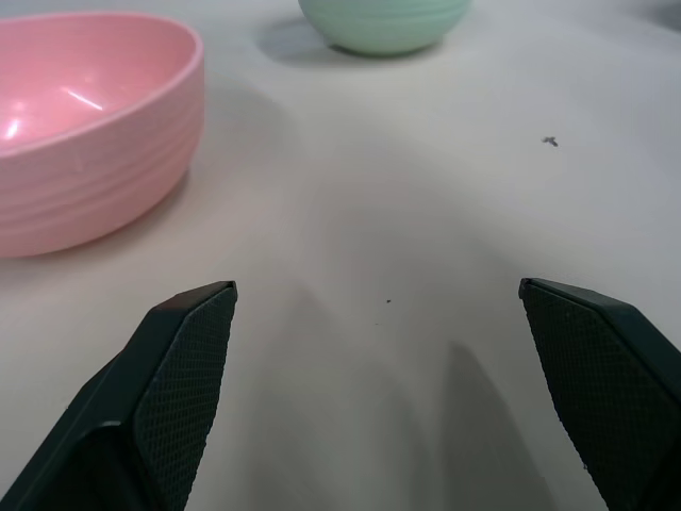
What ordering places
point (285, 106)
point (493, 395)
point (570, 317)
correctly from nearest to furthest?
point (570, 317)
point (493, 395)
point (285, 106)

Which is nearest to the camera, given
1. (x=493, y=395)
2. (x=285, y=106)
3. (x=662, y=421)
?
(x=662, y=421)

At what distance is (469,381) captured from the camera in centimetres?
11.9

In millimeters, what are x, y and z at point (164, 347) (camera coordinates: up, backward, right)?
(-14, -66, -28)

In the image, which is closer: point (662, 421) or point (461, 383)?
point (662, 421)

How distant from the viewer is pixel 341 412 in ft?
0.380

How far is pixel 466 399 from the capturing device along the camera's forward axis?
115mm

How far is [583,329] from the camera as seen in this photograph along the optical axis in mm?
76

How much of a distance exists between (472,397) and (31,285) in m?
0.161

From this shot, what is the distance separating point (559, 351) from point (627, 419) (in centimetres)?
2.1

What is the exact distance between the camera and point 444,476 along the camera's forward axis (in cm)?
10.3

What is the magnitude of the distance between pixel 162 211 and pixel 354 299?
3.96 inches

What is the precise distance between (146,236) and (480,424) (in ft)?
0.471

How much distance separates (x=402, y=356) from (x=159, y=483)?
0.265 feet

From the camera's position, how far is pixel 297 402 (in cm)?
11.7

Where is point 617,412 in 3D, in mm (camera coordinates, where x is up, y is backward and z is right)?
(-25, -66, 44)

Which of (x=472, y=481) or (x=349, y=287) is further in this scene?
(x=349, y=287)

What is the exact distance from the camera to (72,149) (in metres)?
0.125

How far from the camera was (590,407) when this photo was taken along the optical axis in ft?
0.240

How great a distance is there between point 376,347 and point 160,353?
0.077 meters

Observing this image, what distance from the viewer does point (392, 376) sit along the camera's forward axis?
0.403 ft

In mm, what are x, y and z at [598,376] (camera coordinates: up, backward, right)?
(-21, -71, 44)

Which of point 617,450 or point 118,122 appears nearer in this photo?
point 617,450
